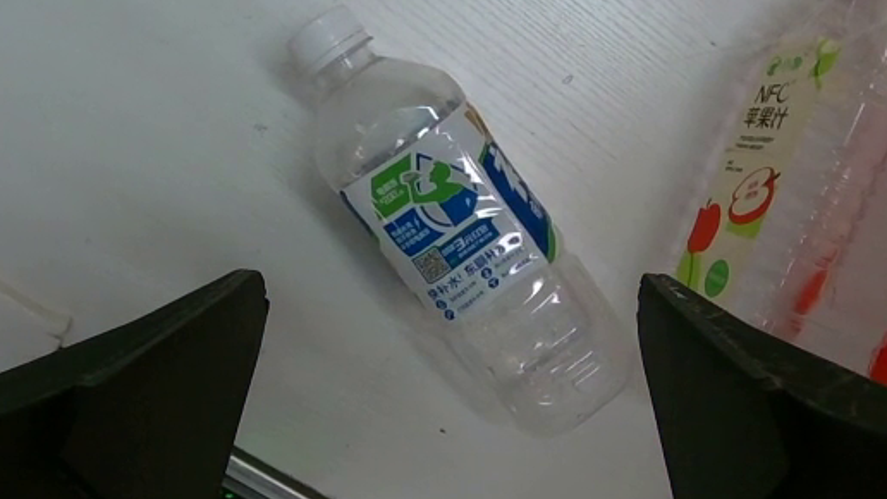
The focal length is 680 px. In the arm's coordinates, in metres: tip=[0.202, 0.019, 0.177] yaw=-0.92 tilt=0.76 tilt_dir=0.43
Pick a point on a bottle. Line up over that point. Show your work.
Bottle: pixel (409, 157)
Going straight down, the gripper lands at: (404, 216)
Error right in the picture ≈ 0.003 m
Error up in the picture ≈ 0.022 m
Picture right, in the arm's axes = (cos(yaw), sin(yaw)) = (cos(-0.92), sin(-0.92)) = (0.606, -0.796)
Picture up, in the arm's axes = (-sin(yaw), cos(yaw)) = (0.796, 0.606)
Move = error right × picture right + error up × picture up = 0.003 × (0.606, -0.796) + 0.022 × (0.796, 0.606) = (0.019, 0.011) m
Goal = tip + move = (0.202, 0.019) + (0.019, 0.011) = (0.221, 0.030) m
Length of the move = √(0.019² + 0.011²) = 0.022 m
Lined up before the move (within 0.02 m)? 0.022 ≥ 0.02, so no
